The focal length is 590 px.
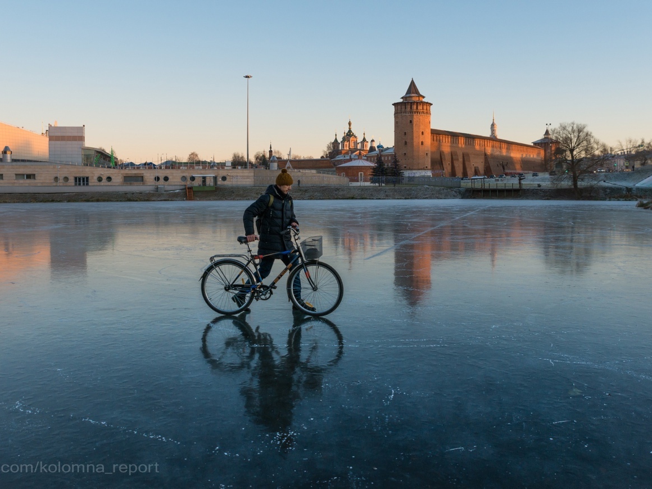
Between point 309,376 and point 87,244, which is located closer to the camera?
point 309,376

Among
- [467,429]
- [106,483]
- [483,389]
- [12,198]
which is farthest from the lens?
[12,198]

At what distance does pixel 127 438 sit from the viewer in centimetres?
344

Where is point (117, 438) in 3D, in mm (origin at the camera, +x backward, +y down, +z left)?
(-3446, 1146, 1232)

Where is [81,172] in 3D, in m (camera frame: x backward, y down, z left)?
(-74.13, -9.21, 31.20)

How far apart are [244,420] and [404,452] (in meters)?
1.04

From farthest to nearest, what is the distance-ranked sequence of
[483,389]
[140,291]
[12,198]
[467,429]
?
[12,198], [140,291], [483,389], [467,429]

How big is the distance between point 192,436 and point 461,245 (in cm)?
1132

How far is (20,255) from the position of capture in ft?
39.3

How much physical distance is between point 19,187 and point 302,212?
49893 millimetres

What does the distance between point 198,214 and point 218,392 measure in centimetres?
2592

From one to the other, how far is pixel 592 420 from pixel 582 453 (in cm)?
51

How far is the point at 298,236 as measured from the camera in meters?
7.01

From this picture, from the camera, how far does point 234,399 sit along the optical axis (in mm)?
4062

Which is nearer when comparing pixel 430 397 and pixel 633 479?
pixel 633 479

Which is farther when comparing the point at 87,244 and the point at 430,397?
the point at 87,244

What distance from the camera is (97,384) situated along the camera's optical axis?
4.34 metres

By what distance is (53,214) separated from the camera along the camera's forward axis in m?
29.7

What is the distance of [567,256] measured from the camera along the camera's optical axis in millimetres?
12016

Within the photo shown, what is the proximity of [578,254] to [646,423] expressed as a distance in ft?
30.1

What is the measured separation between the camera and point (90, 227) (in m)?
19.8

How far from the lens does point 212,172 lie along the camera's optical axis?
7665cm

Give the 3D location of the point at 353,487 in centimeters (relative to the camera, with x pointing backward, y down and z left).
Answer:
(-294, 122, -14)
